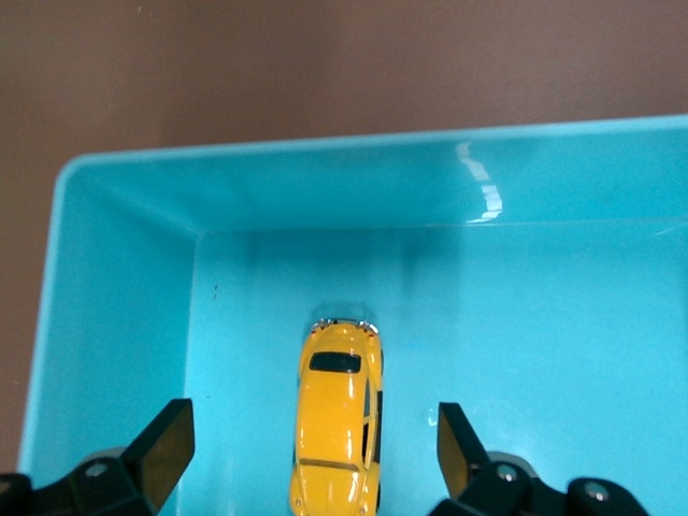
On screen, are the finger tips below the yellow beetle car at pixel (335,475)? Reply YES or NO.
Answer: NO.
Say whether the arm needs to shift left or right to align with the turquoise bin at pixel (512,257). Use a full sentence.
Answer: The turquoise bin at pixel (512,257) is positioned to the gripper's right.
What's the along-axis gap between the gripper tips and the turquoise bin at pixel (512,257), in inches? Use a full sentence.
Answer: The approach depth from the fingertips to the turquoise bin at pixel (512,257) is about 3.2 in.
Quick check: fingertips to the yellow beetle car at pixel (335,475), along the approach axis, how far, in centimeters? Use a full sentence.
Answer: The forward offset of the yellow beetle car at pixel (335,475) from the gripper's fingertips along the approach axis is 3.4 cm.
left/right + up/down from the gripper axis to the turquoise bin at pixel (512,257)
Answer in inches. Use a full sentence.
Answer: The alignment correction needed for the turquoise bin at pixel (512,257) in the tool frame is 4.2 in right and 2.0 in up.
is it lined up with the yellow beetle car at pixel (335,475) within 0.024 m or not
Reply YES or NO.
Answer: NO
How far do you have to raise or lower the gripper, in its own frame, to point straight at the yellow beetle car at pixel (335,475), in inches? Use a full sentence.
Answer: For the arm to point straight at the yellow beetle car at pixel (335,475), its up/down shift in the gripper's frame is 2.0 in down.
